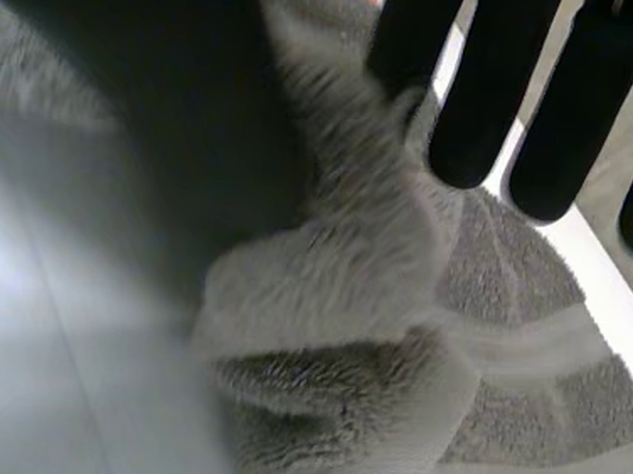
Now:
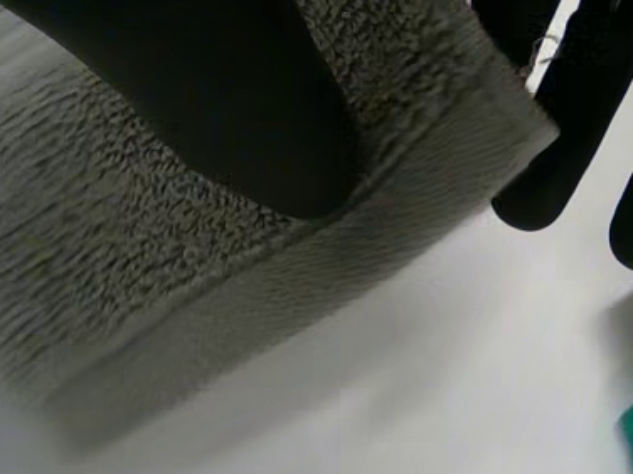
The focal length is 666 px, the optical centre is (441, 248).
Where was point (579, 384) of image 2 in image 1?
out of view
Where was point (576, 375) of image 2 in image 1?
out of view
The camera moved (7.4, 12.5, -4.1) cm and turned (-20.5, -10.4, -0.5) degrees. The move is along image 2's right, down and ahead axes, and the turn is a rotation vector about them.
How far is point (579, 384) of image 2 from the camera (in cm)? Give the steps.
In image 1: out of view, so can't triangulate
Depth: about 29.3 cm
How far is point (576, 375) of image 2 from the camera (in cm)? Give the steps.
In image 1: out of view, so can't triangulate
Depth: about 29.3 cm
